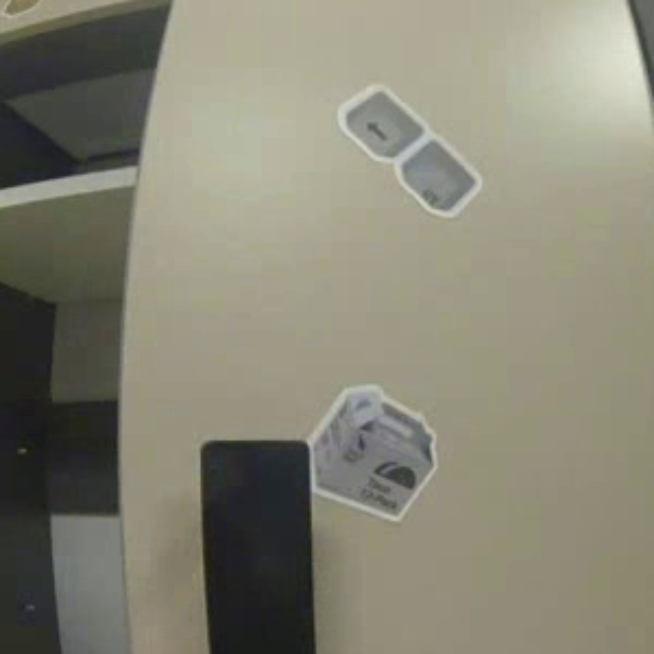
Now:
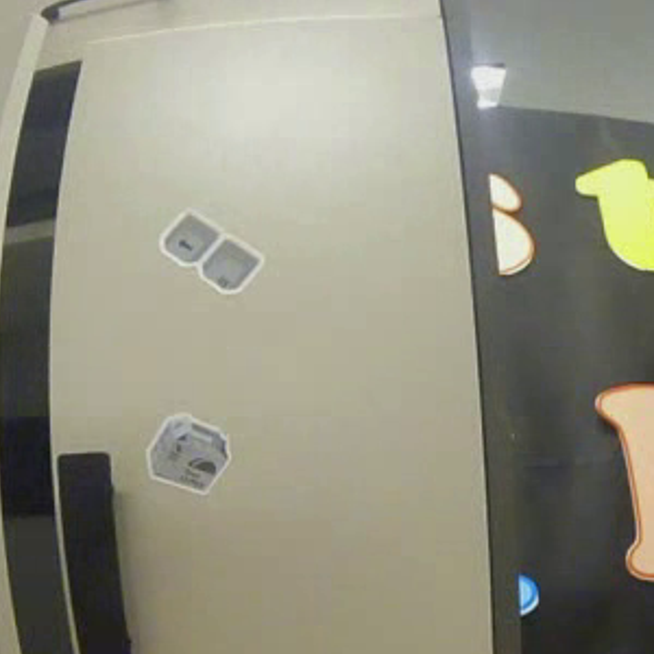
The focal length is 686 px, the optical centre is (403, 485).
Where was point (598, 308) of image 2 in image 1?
out of view
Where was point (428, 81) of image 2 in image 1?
[630, 43]
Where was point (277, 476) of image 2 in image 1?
[477, 487]
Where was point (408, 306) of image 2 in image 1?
[630, 290]
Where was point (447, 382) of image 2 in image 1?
out of view
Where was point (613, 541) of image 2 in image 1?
out of view
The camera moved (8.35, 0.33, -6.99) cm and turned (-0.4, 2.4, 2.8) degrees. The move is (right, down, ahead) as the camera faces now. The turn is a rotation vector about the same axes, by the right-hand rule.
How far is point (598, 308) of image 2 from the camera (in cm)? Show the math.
In image 1: out of view, so can't triangulate
Estimated depth: about 101.4 cm
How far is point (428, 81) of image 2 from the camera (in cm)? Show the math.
In image 1: (630, 43)
Lens distortion: too large to triangulate
Estimated depth: about 36.5 cm
